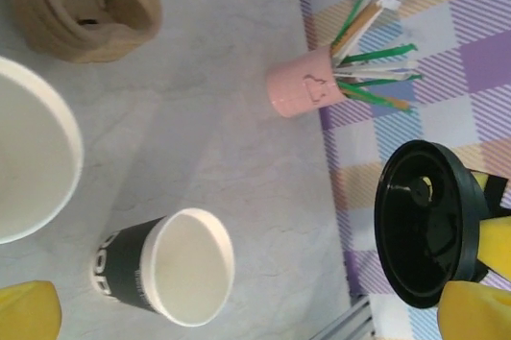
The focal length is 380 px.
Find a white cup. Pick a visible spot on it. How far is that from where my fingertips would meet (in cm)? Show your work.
Where the fingertips would meet: at (249, 302), depth ≈ 9.3 cm
White cup: at (169, 266), depth ≈ 31.1 cm
Forward = object depth − fingertip depth = 31.1 − 9.3 = 21.8 cm
Right of the fingertips ≈ -6.4 cm
Down from the fingertips ≈ 5.3 cm
Total distance = √(forward² + right² + down²) = √(21.8² + (-6.4)² + 5.3²) = 23.3 cm
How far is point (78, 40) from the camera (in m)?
0.282
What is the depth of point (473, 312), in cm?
8.0
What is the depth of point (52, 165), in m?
0.207
